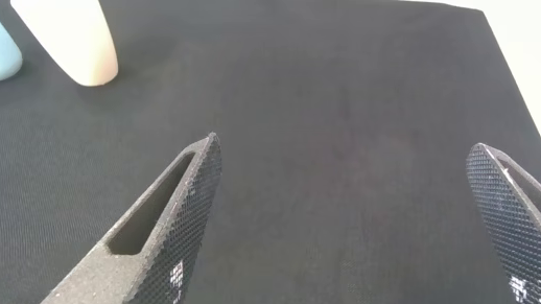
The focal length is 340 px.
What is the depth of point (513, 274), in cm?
11.6
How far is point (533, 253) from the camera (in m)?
0.106
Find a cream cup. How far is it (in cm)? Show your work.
Location: (69, 29)
Endpoints: (45, 49), (100, 8)
Apparent size = √((100 − 45)² + (49 − 8)²) = 69 px
True size ≈ 8.1 cm
Distance = focal length × true size ÷ apparent size = 340 × 8.1 ÷ 69 = 39.9 cm
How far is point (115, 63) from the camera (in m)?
0.440
